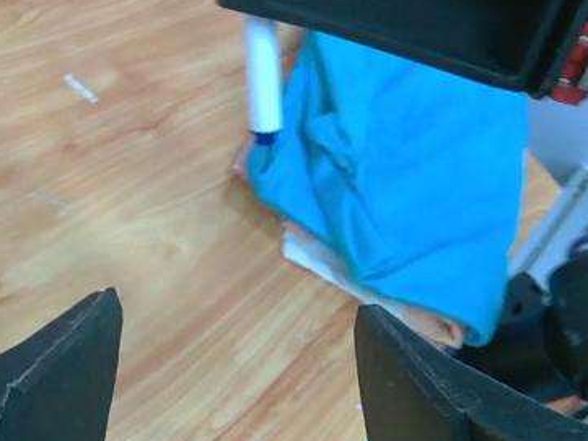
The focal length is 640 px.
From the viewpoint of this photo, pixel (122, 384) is 33.5 centimeters away.
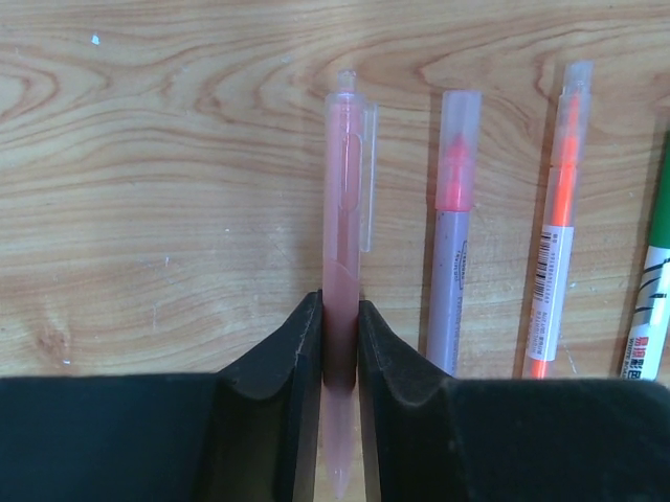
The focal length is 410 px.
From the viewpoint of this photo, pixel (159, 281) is 15.2 centimeters away.
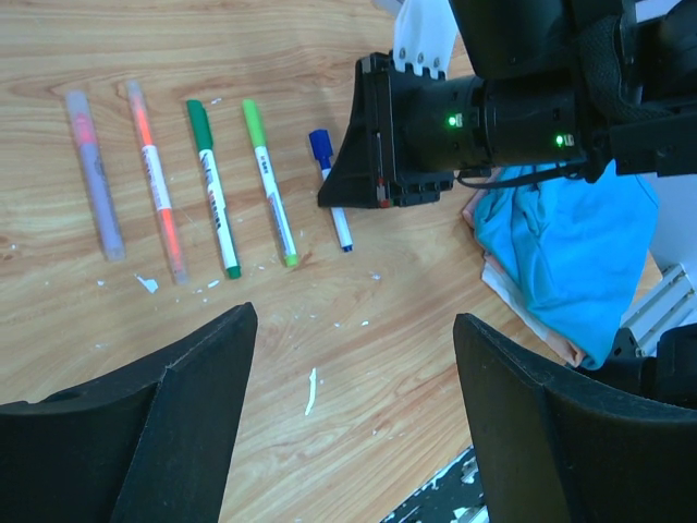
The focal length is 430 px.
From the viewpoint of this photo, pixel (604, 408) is 6.8 centimeters away.
